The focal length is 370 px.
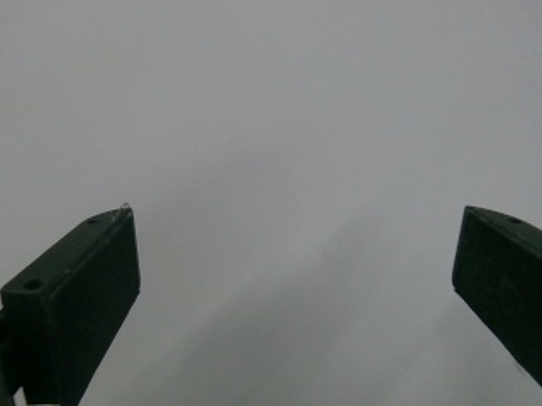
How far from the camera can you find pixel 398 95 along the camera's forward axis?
20.1cm

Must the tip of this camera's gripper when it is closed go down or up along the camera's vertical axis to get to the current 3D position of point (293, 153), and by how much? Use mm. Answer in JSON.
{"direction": "up", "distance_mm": 32}

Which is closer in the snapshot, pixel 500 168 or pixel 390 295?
pixel 390 295

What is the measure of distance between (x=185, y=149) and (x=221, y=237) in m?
0.057

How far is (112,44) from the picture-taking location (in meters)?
0.247

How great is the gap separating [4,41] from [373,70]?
0.854ft

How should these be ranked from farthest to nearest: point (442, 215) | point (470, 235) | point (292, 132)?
point (292, 132)
point (442, 215)
point (470, 235)

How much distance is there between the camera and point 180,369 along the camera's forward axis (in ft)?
0.421

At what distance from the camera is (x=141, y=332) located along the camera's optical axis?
13.6 cm

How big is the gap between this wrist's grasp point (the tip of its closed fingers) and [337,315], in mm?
45

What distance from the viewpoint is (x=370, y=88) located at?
0.206 meters

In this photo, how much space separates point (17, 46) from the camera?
0.830ft

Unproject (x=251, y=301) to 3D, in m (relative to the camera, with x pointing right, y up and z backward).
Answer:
(-0.008, -0.038, -0.141)

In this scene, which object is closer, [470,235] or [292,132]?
[470,235]

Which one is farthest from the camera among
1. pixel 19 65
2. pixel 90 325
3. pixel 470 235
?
pixel 19 65

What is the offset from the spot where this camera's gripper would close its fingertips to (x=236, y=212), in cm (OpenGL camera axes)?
(-2.1, 0.3, -5.1)

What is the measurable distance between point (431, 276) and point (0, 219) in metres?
0.193

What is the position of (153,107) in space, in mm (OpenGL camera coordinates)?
(-68, 55, -208)

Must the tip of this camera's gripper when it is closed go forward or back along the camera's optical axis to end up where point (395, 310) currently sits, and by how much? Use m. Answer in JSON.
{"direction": "forward", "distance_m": 0.022}

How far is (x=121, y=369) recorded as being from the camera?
129 millimetres

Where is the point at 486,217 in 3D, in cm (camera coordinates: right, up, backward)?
(5.0, -0.3, -8.7)

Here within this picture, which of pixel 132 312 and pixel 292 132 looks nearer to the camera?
pixel 132 312

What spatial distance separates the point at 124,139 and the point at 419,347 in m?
0.169

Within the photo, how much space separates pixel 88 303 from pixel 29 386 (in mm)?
16

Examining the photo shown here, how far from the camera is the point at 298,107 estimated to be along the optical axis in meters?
0.201

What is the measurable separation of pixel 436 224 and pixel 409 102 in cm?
7.5

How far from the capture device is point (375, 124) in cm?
19.0
